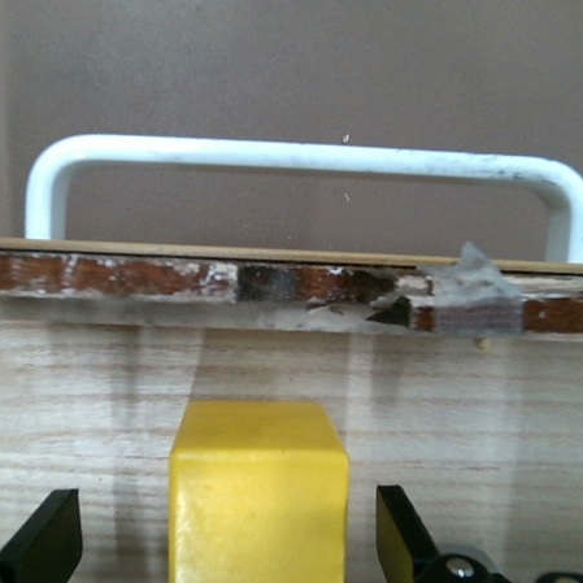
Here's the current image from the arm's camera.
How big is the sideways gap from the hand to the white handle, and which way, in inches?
Relative to the jaws, the side-to-side position of the white handle is 3.9 in right.

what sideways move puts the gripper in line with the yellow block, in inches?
Measured sideways from the fingers, the position of the yellow block is 0.4 in right.

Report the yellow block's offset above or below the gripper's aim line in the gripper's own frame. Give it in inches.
The TCP, moving up or down in the tool frame to center on the yellow block, needs to go 0.8 in up.

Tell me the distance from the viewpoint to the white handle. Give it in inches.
The camera sees the white handle at a depth of 5.8 in.

